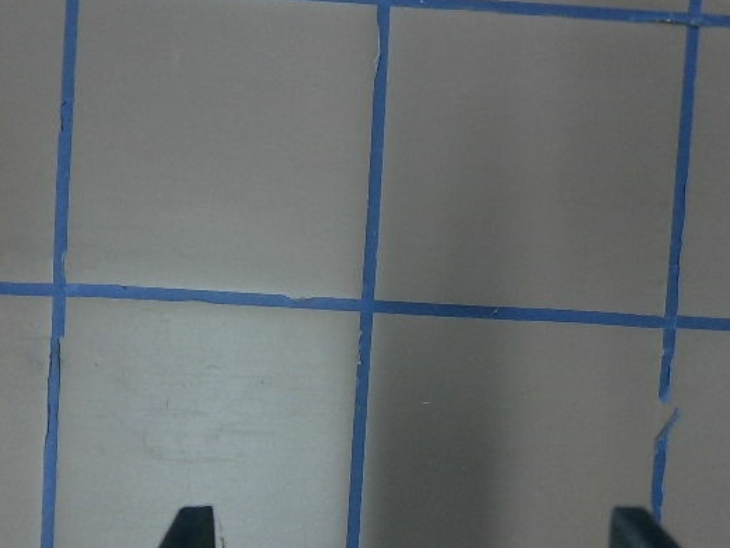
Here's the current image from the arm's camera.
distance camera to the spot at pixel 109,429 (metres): 0.501
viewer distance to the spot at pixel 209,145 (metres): 0.503
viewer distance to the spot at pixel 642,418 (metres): 0.514
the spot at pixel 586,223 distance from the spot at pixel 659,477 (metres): 0.210
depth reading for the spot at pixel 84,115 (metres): 0.499
